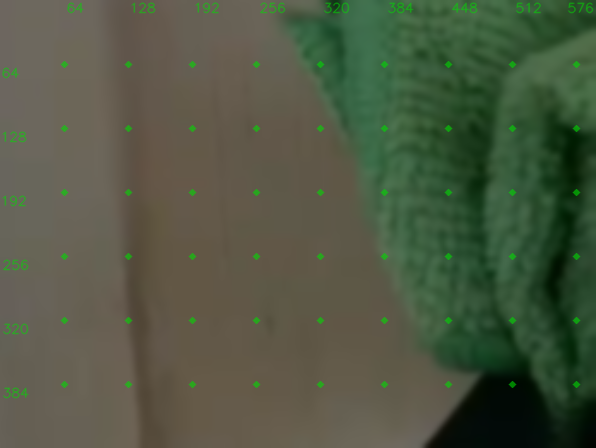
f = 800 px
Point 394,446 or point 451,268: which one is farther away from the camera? point 394,446
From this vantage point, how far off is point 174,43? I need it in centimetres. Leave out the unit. 14.1
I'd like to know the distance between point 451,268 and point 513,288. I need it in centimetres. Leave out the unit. 0.8
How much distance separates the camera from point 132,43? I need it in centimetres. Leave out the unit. 14.1
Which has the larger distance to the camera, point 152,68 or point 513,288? point 152,68
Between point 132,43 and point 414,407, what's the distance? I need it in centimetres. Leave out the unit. 7.8
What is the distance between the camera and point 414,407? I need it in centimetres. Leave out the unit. 14.6
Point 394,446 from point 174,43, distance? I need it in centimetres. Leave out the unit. 8.0
